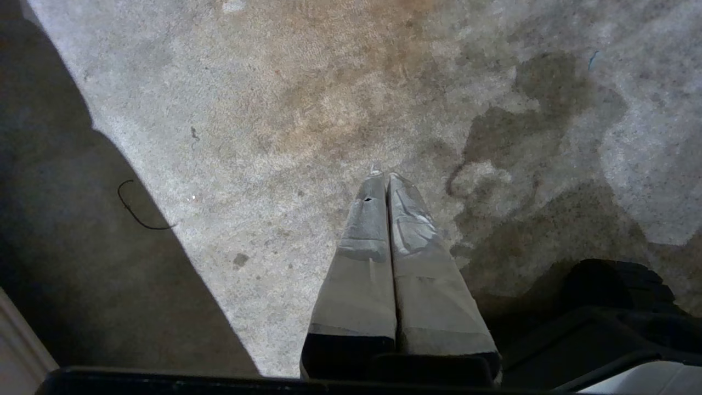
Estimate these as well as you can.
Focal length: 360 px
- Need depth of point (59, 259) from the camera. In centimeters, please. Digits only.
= 53.8
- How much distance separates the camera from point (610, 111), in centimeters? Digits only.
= 45.7
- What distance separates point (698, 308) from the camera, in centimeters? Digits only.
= 51.8
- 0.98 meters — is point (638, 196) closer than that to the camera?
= yes
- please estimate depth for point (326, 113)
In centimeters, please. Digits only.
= 47.1
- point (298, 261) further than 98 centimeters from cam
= no
